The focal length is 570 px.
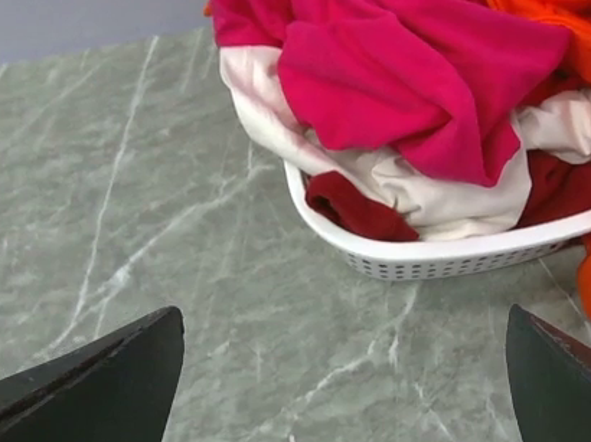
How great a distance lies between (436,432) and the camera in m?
0.355

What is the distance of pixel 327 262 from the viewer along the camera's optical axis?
17.09 inches

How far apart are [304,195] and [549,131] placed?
0.526 feet

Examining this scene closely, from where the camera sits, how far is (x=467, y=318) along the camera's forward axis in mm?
394

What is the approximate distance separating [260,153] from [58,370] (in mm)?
406

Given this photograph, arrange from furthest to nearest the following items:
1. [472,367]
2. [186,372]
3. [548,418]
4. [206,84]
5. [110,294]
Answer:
[206,84], [110,294], [186,372], [472,367], [548,418]

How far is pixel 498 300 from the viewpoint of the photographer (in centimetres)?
39.9

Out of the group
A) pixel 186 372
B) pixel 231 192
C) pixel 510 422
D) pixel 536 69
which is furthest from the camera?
pixel 231 192

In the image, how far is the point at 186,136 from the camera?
20.56 inches

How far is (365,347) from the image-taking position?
15.47 inches

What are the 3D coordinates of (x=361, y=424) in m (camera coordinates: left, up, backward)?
(-0.043, -0.134, -0.365)

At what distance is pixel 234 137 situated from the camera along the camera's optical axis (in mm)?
515

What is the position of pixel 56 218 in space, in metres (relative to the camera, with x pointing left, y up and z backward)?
(0.194, 0.002, -0.490)

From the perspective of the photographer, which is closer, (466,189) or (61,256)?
(466,189)

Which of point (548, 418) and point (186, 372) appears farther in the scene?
point (186, 372)

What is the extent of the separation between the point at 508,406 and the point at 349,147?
20.0 cm

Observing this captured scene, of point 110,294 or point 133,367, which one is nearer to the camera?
point 133,367

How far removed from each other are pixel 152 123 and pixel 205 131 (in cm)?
5.2

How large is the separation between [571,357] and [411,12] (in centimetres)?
26.4

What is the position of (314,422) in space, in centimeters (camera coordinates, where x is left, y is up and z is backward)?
(-1.3, -13.4, -37.0)

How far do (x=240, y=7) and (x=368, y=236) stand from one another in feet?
0.638

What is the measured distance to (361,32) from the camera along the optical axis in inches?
12.70

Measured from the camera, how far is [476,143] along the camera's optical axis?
289 mm
